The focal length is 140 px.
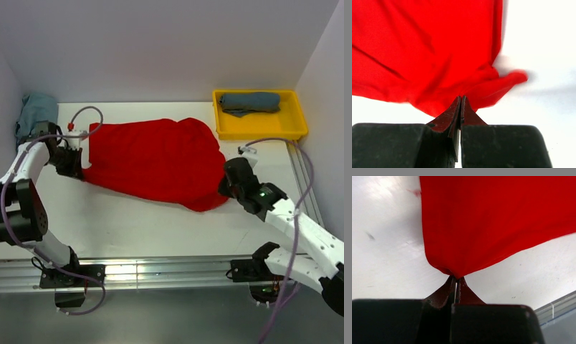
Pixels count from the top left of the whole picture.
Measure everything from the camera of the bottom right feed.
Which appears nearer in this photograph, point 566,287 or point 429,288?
point 429,288

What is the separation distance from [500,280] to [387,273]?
0.632 ft

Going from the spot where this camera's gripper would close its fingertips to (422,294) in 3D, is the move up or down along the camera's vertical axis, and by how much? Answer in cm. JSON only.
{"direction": "down", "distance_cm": 3.9}

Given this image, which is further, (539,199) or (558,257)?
(558,257)

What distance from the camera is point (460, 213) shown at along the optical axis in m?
0.163

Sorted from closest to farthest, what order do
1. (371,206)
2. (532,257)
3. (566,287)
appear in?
(371,206) < (532,257) < (566,287)

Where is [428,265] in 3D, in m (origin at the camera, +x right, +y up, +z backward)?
(-0.053, -0.007, -0.207)

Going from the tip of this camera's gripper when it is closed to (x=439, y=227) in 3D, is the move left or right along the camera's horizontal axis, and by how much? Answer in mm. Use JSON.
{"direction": "left", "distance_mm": 24}

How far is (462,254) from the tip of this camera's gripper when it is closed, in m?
0.041

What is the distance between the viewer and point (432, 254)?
185 mm

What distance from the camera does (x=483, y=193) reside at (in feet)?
0.510

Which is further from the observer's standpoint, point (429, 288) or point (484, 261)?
point (429, 288)

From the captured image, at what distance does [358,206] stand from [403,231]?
0.171 feet

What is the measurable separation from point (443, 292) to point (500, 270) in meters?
0.176

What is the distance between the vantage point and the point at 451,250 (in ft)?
0.586

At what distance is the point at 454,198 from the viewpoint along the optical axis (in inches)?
6.11

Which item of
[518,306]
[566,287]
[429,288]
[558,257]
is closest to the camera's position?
[518,306]

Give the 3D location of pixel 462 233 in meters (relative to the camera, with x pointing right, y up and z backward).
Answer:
(-0.001, 0.034, -0.173)

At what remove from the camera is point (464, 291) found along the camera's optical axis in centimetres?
9.5

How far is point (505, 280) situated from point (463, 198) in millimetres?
176

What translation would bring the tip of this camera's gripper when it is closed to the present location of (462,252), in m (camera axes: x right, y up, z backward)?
(0.005, 0.029, -0.031)

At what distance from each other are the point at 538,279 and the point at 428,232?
0.249 meters

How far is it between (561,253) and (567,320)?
294 mm

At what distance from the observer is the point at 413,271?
0.205 m

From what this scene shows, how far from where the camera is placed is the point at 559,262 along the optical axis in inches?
11.18

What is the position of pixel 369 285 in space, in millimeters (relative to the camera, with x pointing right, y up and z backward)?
(-136, -35, -197)

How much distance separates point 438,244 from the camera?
0.578ft
